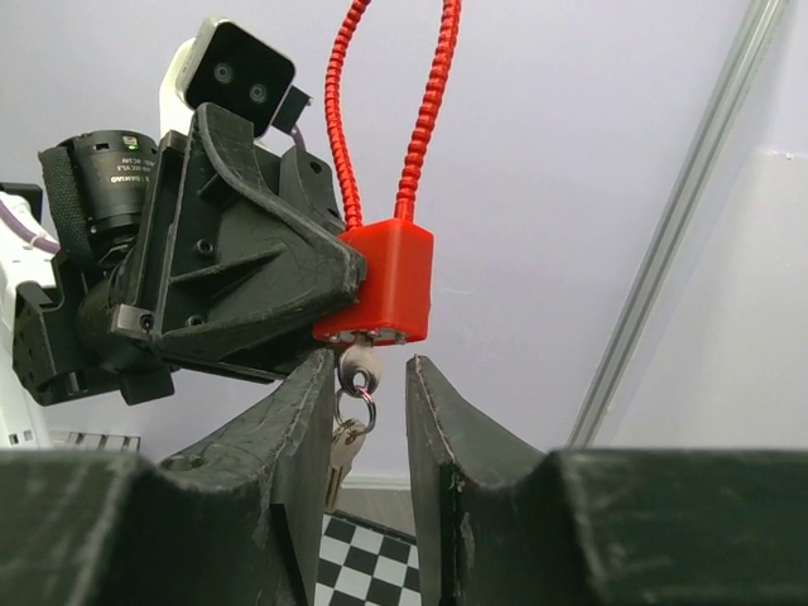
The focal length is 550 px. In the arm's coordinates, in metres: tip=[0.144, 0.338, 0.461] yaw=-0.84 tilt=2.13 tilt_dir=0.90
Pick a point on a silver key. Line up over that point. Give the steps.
Silver key: at (347, 441)
Spot straight below the gripper: (368, 366)
Gap right in the picture ~ -0.001 m
Gap up in the picture ~ -0.007 m
Picture right, in the arm's axes = (cos(yaw), sin(yaw)) = (cos(-0.84), sin(-0.84)) = (0.667, -0.745)
Picture up, in the arm's axes = (-sin(yaw), cos(yaw)) = (0.745, 0.667)
Move = gap right * picture right + gap up * picture up = -0.001 * (0.667, -0.745) + (-0.007) * (0.745, 0.667) = (-0.006, -0.004) m
New position = tip + move = (0.144, 0.338) + (-0.006, -0.004) = (0.138, 0.334) m
Length of the move = sqrt((-0.006)**2 + (-0.004)**2) = 0.007 m
Lined up already (within 0.02 m)? 0.007 < 0.02, so yes
